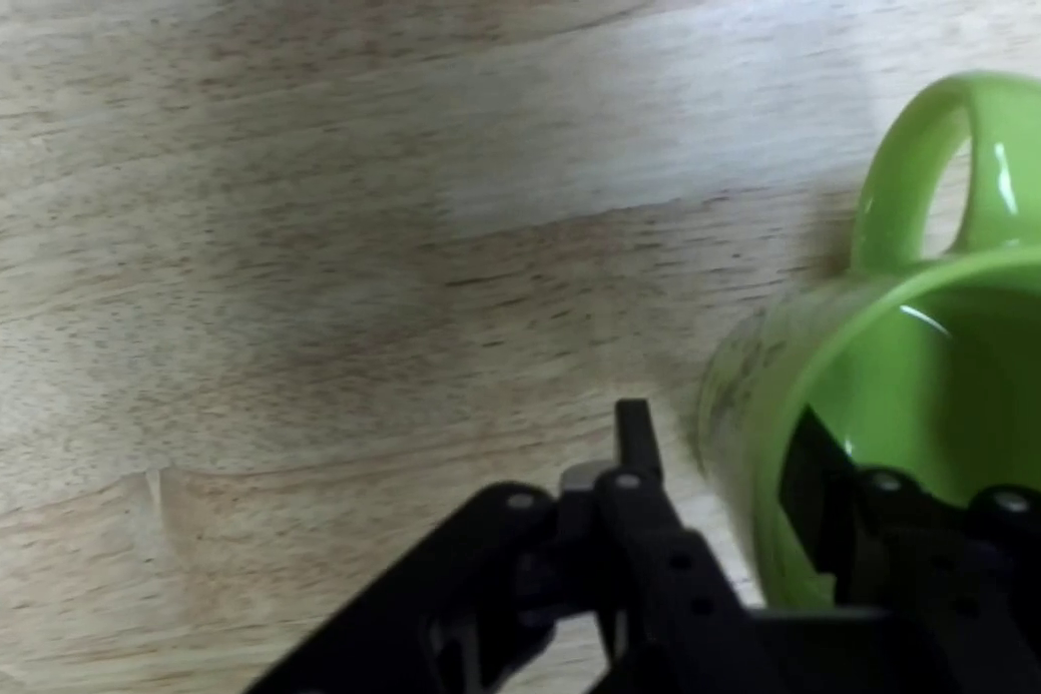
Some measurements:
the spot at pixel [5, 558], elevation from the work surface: 0.0 centimeters.
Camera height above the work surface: 21.1 centimeters.
